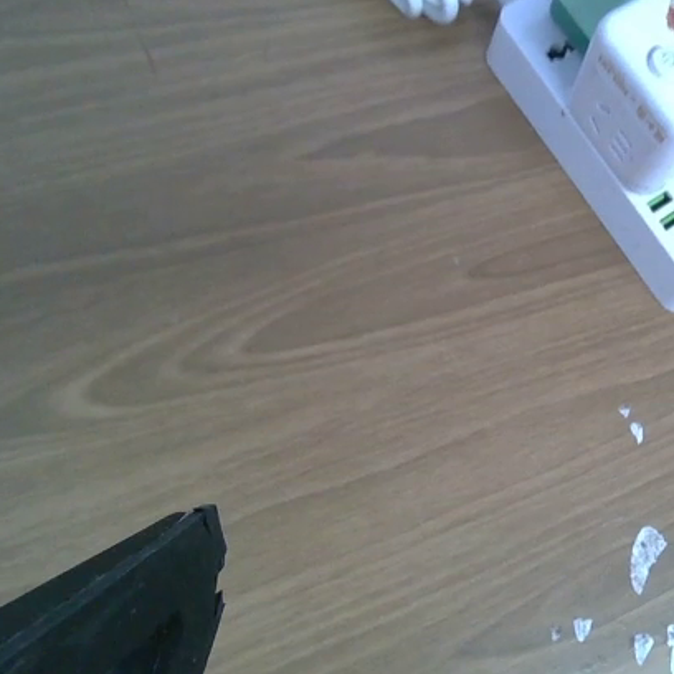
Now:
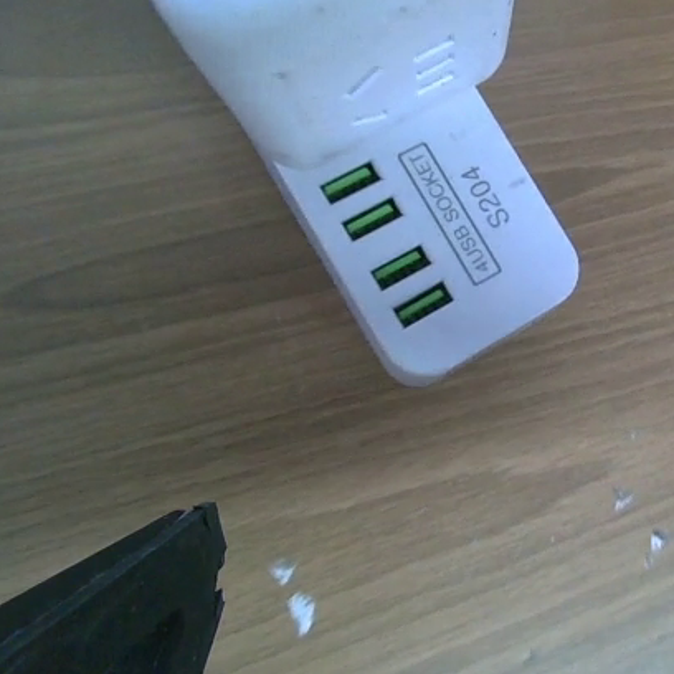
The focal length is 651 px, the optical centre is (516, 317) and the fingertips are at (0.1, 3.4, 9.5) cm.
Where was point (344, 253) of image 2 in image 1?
[663, 236]
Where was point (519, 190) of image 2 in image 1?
out of view
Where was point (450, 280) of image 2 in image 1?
out of view
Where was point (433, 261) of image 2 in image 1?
out of view
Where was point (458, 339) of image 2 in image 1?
out of view
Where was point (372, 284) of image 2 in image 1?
out of view
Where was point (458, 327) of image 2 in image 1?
out of view
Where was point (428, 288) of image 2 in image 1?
out of view
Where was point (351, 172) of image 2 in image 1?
[658, 196]
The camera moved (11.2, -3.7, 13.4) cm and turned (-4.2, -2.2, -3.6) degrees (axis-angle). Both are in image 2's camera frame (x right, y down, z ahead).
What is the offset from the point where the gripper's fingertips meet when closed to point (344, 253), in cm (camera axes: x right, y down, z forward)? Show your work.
Match in image 1: (663, 236)
Lens distortion: small
With the camera's turn undone = (663, 236) rotated by (4.2, 2.2, 3.6) degrees = (698, 196)
Disparity in x = 698 - 344 = 354 px
Pixels from centre = 698 - 516 = 182 px
Depth = (focal length * move right - pixels from centre * move ahead) / disparity = (651 * 11.2 - 182 * 13.4) / 354 = (7291.2 - 2438.8) / 354 = 4852.4 / 354 = 13.7 cm
Right of the camera = (x - centre x) * depth / focal length = (344 - 516) * 13.7 / 651 = -3.6 cm
Down from the camera = (y - centre y) * depth / focal length = (253 - 317) * 13.7 / 651 = -1.3 cm
From the fingertips = (right, down, depth) - fingertips = (-3.6, -1.3, 13.7) - (0.1, 3.4, 9.5) = (-3.7, -4.7, 4.2) cm
If I closed now, would that point be between the fingertips? no
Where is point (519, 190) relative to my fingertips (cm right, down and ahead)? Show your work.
Match in image 1: out of view, so can't triangulate
Depth by eye: about 14.7 cm
Right of the camera = (x - centre x) * depth / focal length = (519 - 516) * 14.7 / 651 = 0.1 cm
Down from the camera = (y - centre y) * depth / focal length = (190 - 317) * 14.7 / 651 = -2.9 cm
From the fingertips = (right, down, depth) - fingertips = (0.1, -2.9, 14.7) - (0.1, 3.4, 9.5) = (0.0, -6.3, 5.2) cm
If I closed now, would that point be between the fingertips? no
